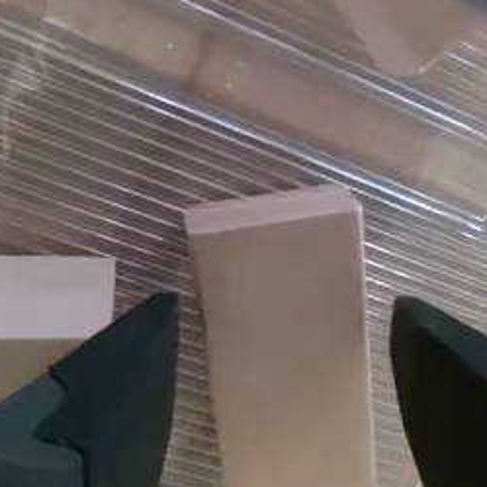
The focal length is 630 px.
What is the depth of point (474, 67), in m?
0.12
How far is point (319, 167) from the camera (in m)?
0.12
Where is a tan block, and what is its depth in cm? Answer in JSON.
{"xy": [280, 343], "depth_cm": 10.7}
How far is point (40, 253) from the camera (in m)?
0.11
